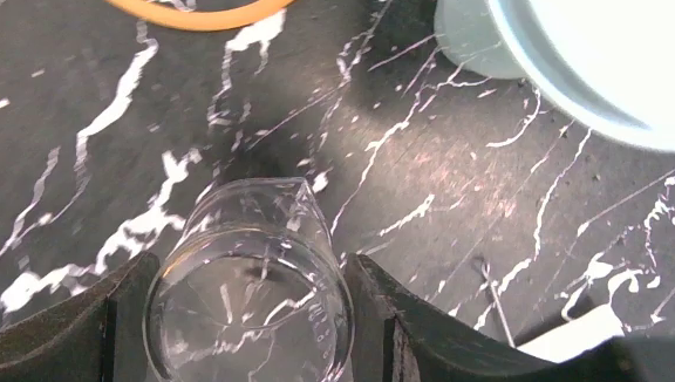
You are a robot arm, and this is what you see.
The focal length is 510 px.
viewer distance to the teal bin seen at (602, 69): 7 cm.
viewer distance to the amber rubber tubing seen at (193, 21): 20 cm.
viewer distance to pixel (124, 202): 21 cm.
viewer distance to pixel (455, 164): 22 cm.
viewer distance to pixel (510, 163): 22 cm.
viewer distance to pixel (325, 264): 12 cm.
